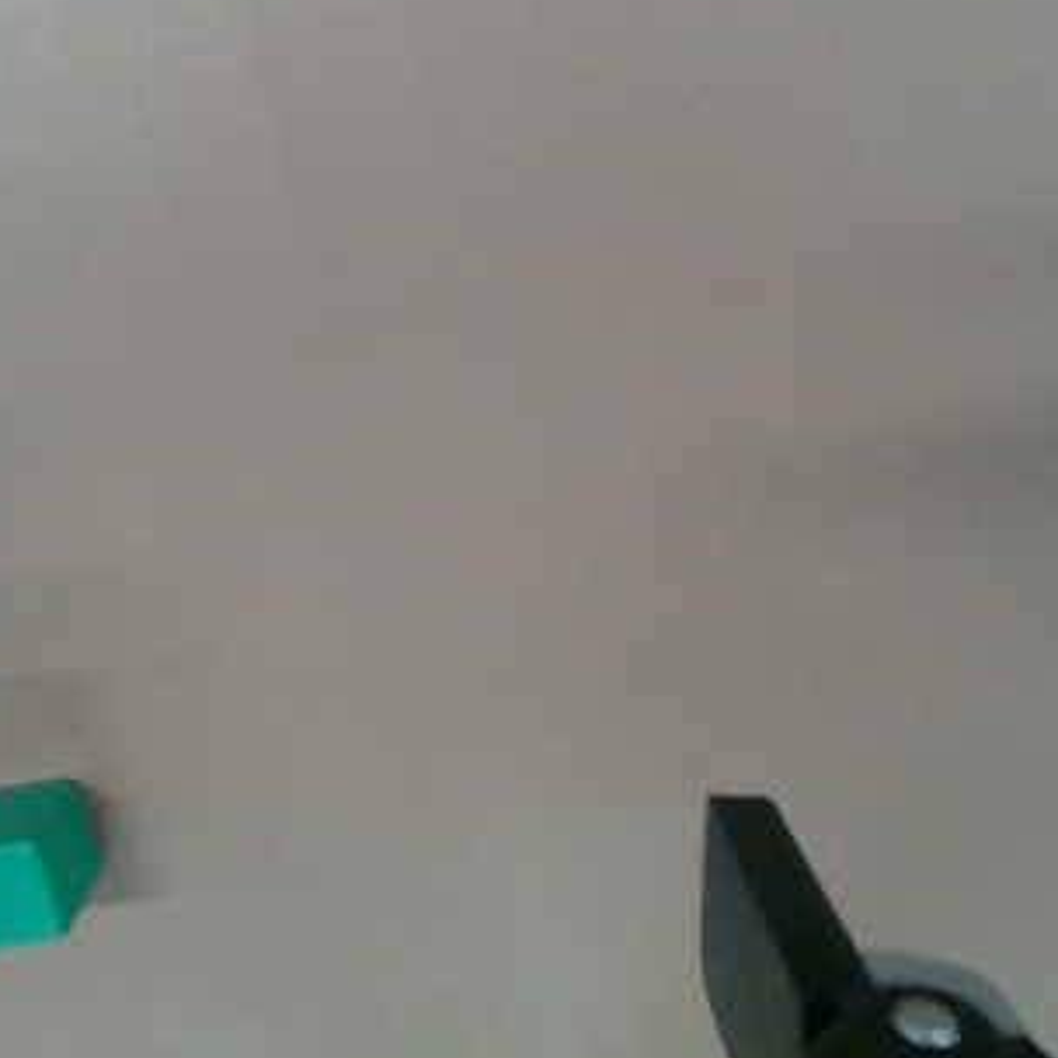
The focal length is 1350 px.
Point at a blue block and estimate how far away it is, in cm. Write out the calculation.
Position in the image: (22, 857)
Endpoints: (7, 787), (30, 942)
Apparent size = √((30 − 7)² + (942 − 787)²) = 157 px
Actual size ≈ 6.5 cm
Depth = focal length × actual size / apparent size = 1350 × 6.5 / 157 = 55.9 cm
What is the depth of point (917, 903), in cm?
56.8
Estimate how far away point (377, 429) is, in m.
0.544
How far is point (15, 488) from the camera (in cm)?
56.8
